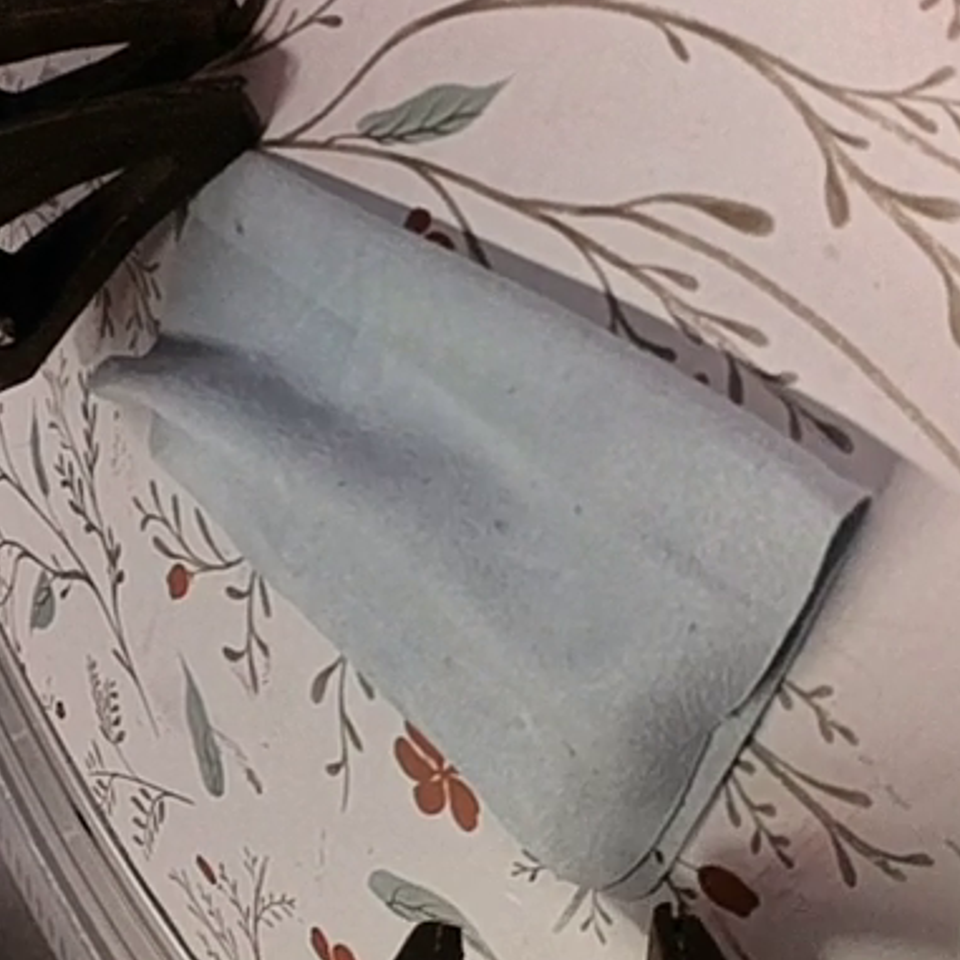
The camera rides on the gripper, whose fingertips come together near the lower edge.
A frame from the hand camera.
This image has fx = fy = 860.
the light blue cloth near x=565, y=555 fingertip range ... 5 cm
